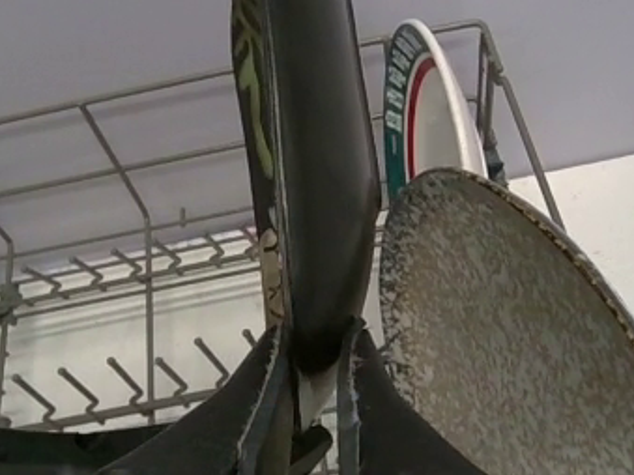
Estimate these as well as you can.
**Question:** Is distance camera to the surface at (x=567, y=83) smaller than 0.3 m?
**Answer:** no

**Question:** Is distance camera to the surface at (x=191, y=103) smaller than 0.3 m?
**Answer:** no

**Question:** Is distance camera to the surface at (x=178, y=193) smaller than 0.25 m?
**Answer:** no

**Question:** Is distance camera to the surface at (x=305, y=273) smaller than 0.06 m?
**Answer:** no

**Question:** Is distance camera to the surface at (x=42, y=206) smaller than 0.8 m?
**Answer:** yes

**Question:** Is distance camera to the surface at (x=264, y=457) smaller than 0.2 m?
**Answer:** yes

